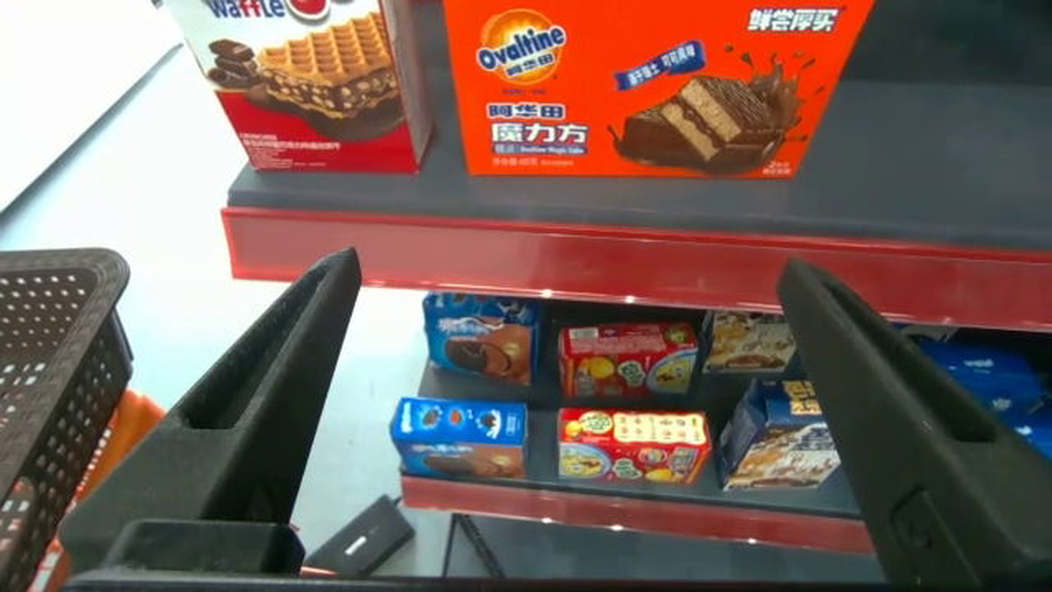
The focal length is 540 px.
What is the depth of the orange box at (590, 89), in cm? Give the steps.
Physical size: about 15.7 cm
Edges: (456, 89), (834, 89)
Size in the image = 834 - 456 = 378 px
Depth = focal length * physical size / size in the image = 540 * 15.7 / 378 = 22.4 cm
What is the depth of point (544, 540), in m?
0.840
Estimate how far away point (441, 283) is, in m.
0.260
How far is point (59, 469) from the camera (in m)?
0.272
